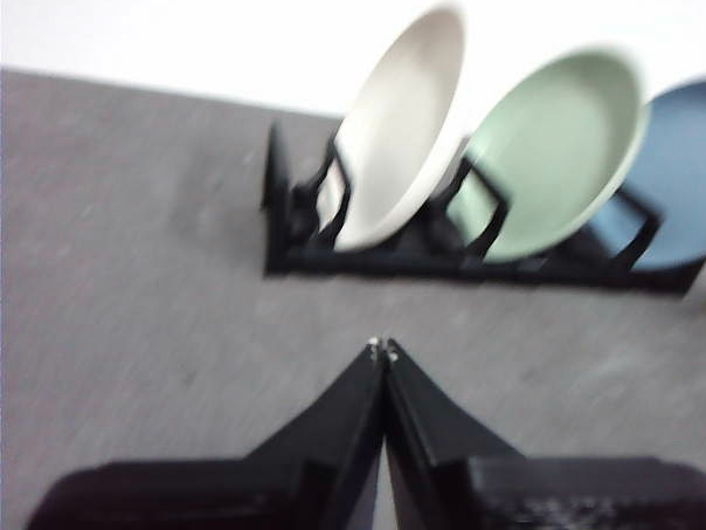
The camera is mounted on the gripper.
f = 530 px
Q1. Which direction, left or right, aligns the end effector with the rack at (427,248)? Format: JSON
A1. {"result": "right"}

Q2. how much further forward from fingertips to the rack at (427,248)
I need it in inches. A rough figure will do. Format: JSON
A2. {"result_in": 13}

